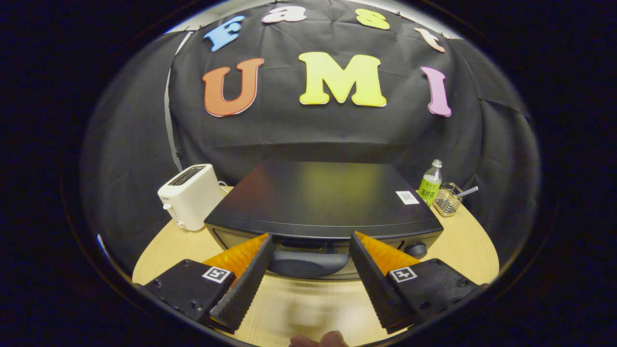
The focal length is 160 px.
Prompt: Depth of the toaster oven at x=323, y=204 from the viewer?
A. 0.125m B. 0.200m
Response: B. 0.200m

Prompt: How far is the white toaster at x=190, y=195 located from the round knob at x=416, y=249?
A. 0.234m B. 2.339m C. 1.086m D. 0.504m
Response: D. 0.504m

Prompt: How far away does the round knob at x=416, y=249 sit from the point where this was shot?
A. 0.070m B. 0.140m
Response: B. 0.140m

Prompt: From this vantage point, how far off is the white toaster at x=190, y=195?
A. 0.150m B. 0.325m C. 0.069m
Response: B. 0.325m

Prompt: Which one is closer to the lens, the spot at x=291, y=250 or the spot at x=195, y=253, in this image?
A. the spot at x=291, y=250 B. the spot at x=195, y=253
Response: A. the spot at x=291, y=250

